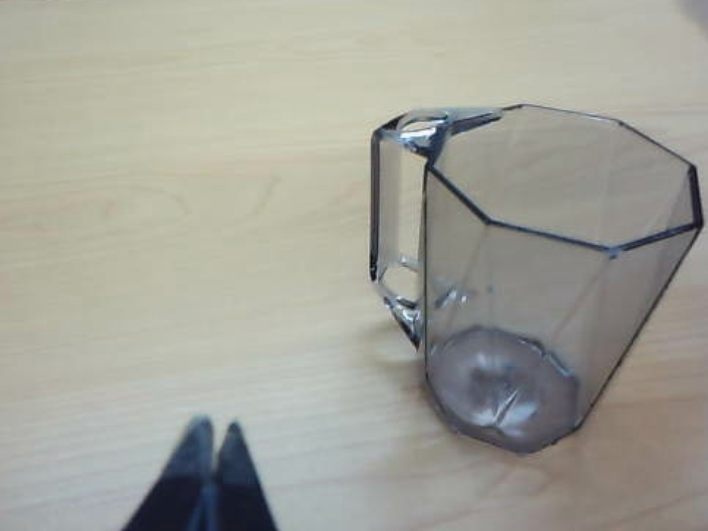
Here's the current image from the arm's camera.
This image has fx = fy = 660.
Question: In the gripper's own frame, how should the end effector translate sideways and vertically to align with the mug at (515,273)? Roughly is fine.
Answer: Move the gripper 75 millimeters right and 36 millimeters down.

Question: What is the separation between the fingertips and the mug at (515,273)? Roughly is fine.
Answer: I'd put it at 123 millimeters.

